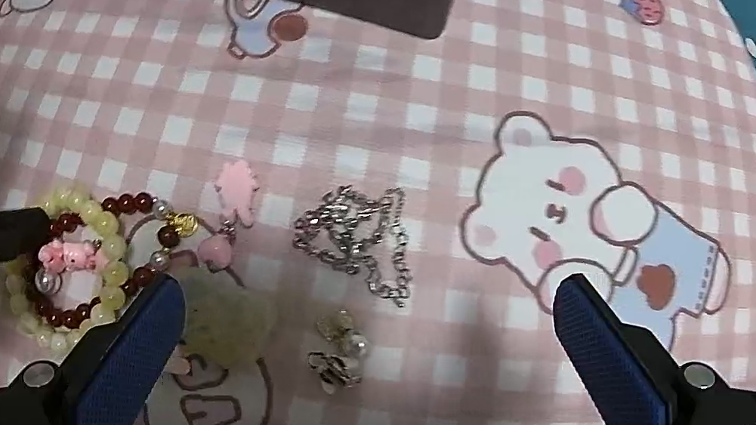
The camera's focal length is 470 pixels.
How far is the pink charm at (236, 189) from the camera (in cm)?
18.7
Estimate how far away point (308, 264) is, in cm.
16.5
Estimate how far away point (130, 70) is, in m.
0.191
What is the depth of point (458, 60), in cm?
20.0
